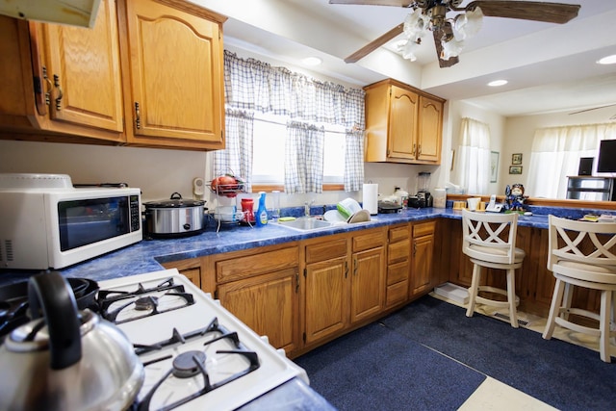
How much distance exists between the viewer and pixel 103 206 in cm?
128

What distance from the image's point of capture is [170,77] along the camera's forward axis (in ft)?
5.01

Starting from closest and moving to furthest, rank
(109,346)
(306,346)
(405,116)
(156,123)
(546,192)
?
(109,346), (156,123), (306,346), (405,116), (546,192)

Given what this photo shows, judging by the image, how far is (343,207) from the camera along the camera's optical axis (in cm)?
244

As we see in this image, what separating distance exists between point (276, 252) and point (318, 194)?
1.11 metres

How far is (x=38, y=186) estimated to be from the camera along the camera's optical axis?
1.09 metres

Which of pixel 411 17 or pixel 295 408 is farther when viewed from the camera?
pixel 411 17

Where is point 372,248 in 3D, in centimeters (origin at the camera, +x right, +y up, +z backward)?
(51, -35, -225)

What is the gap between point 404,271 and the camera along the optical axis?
259 centimetres

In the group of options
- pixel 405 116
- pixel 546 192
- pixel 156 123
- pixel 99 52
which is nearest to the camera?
pixel 99 52

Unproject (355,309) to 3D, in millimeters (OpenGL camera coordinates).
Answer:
(370, -808, -2184)

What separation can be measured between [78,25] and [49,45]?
0.29 metres

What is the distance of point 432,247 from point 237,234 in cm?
205

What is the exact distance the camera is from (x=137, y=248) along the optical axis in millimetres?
1390

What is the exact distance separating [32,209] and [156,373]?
0.90 metres

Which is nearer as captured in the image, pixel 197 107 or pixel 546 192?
pixel 197 107

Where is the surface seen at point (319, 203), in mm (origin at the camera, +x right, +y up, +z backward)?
(106, 19, -2703)

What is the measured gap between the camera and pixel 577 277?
191 centimetres

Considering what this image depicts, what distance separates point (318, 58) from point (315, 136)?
630 mm

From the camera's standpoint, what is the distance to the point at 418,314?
255cm

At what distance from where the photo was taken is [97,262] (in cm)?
117

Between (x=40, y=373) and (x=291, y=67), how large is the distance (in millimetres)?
2492

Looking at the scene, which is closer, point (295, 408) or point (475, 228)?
point (295, 408)
